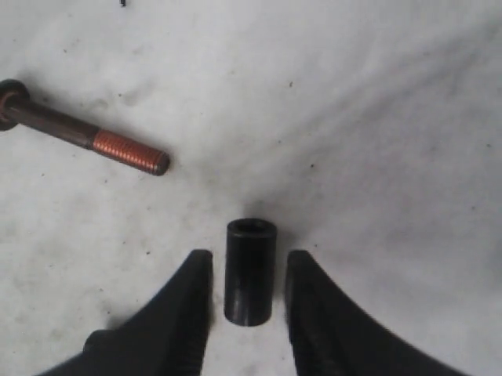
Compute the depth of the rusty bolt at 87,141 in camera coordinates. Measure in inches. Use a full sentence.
The camera sees the rusty bolt at 87,141 at a depth of 5.7in.
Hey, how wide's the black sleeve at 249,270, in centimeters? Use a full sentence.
Measured across, the black sleeve at 249,270 comes to 1.8cm.
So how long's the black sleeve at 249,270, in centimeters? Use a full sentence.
Tip to tip, the black sleeve at 249,270 measures about 3.8cm.
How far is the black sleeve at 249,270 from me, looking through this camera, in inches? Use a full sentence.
The black sleeve at 249,270 lies at roughly 5.3in from the camera.
